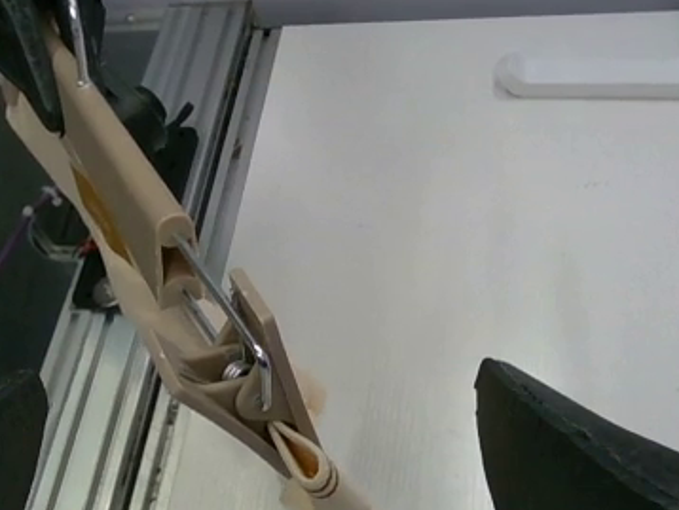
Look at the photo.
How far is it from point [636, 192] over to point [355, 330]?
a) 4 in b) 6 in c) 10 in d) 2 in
c) 10 in
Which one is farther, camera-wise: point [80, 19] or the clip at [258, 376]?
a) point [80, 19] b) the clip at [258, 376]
a) point [80, 19]
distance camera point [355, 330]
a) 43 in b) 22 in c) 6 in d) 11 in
b) 22 in
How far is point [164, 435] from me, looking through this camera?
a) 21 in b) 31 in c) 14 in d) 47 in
a) 21 in
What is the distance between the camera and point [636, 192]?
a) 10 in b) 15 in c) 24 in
c) 24 in
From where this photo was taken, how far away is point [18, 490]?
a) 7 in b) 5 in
b) 5 in
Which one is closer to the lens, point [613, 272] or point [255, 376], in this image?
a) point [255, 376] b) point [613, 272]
a) point [255, 376]
